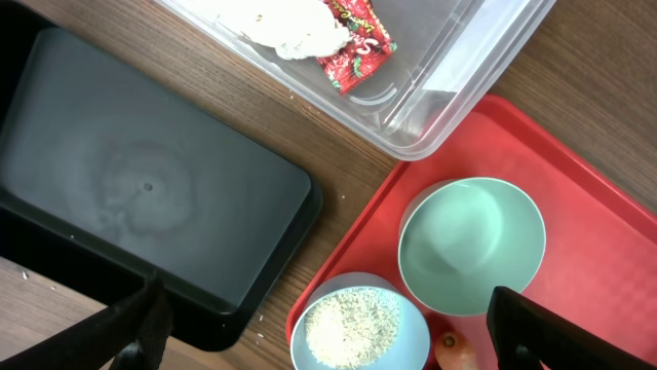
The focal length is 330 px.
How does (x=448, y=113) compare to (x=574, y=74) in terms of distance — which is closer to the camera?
(x=448, y=113)

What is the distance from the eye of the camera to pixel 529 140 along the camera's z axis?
0.958 feet

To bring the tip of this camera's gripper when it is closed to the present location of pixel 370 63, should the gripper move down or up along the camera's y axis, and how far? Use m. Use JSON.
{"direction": "up", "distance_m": 0.127}

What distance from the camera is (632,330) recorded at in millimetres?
345

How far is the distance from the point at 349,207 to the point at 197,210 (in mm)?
137

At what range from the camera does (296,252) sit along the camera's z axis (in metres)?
0.312

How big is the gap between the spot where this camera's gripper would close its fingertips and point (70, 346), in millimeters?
58

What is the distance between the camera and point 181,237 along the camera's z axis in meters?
0.304

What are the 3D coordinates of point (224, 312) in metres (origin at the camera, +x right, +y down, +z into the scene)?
(-0.102, 0.123, 0.322)

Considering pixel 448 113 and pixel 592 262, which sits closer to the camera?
pixel 448 113

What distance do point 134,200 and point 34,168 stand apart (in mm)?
88

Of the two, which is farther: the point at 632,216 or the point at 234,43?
the point at 632,216

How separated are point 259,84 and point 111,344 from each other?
0.779 ft

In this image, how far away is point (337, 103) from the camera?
27.8cm

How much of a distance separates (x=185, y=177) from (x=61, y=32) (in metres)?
0.145

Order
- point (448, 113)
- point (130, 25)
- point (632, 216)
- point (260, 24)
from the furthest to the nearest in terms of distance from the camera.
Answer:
point (632, 216), point (130, 25), point (260, 24), point (448, 113)

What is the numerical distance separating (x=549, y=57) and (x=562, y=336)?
0.292m

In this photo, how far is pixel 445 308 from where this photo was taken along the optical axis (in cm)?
28.3

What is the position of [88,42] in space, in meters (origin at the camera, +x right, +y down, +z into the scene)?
(-0.192, -0.115, 0.264)

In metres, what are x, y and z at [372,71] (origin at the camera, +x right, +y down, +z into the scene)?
(0.033, -0.088, 0.254)

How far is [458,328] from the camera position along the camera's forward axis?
0.338 metres

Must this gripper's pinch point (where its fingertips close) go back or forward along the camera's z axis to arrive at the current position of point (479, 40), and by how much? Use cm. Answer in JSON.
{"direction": "forward", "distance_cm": 11.3}

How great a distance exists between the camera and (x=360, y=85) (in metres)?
0.276

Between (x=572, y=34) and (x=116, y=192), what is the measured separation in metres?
0.414

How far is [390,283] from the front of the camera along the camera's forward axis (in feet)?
1.049

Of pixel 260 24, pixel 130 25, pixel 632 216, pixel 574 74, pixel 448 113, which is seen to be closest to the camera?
pixel 448 113

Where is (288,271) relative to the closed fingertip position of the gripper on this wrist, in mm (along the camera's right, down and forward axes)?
(-37, 47, 222)
